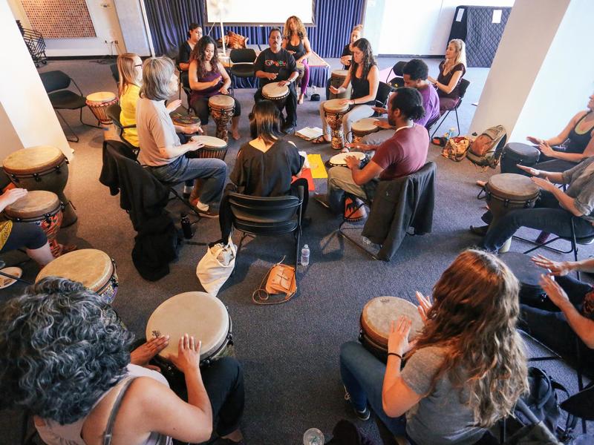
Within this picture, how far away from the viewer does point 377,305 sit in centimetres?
177

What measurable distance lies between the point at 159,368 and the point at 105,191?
2.77m

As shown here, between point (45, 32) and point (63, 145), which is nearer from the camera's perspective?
point (63, 145)

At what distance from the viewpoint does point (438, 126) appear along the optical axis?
5.03 meters

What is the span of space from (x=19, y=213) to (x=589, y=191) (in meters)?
3.90

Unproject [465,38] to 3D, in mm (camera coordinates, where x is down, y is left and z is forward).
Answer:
(-4416, -4041, 8359)

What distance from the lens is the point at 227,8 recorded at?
769cm

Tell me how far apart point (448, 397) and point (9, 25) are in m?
4.62

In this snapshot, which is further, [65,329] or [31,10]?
[31,10]

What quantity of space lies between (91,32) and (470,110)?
27.4 feet

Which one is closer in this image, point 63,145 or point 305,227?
point 305,227

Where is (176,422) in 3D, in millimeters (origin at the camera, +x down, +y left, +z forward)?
(645, 389, 1122)

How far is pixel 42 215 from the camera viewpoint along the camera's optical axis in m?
2.49

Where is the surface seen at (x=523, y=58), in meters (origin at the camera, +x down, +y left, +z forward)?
(-1.86, -2.57, 3.94)

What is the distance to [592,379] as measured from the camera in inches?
71.6

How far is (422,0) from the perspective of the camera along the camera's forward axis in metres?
8.12

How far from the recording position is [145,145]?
285 centimetres

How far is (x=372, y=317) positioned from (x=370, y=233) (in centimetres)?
116

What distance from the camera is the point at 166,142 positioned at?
2799mm

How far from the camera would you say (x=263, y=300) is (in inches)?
101

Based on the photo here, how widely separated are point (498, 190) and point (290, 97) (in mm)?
3108

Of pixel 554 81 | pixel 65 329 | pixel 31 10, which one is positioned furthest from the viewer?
pixel 31 10

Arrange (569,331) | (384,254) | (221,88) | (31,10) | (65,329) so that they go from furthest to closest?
1. (31,10)
2. (221,88)
3. (384,254)
4. (569,331)
5. (65,329)
